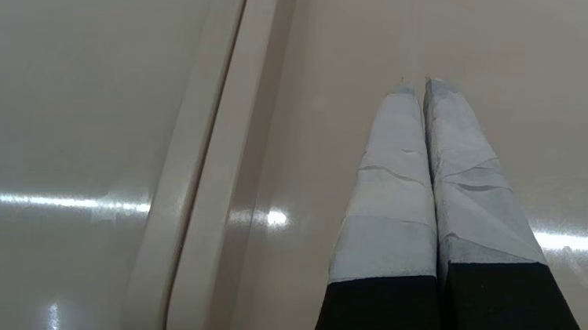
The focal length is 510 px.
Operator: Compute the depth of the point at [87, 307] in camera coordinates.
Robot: approx. 23 cm
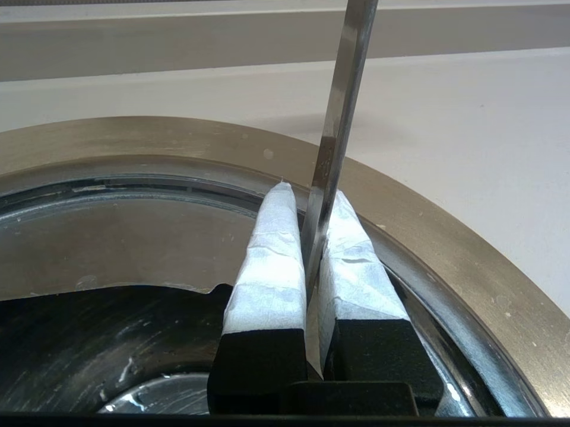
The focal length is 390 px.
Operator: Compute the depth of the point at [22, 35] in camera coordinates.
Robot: approx. 18 cm
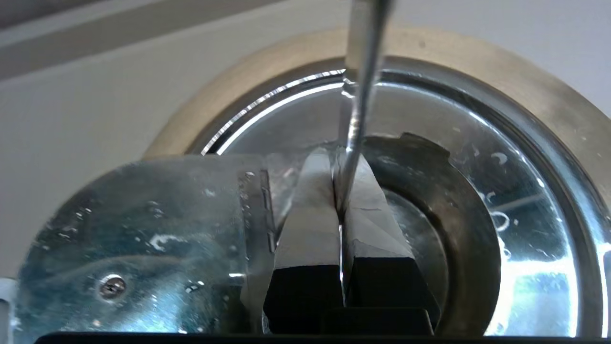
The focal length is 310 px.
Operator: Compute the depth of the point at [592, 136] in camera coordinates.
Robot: approx. 17 cm
